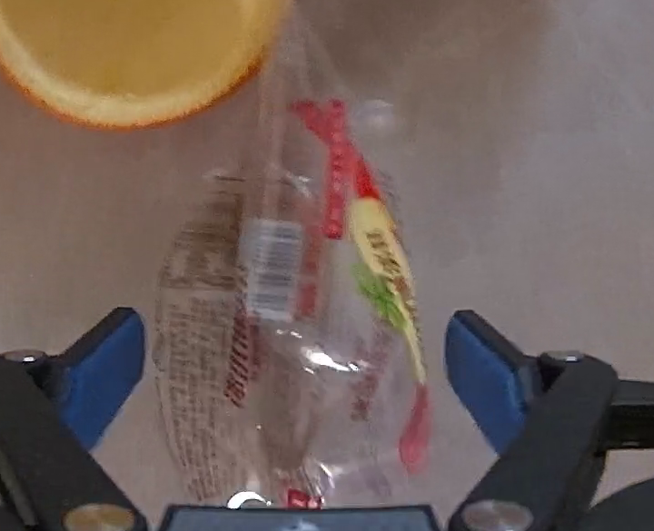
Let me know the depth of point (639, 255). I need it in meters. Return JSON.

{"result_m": 0.209}

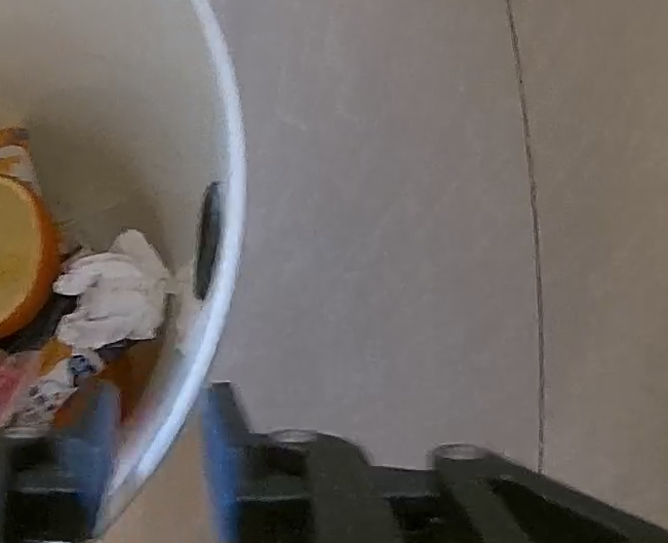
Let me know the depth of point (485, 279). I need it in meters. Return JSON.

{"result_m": 0.461}

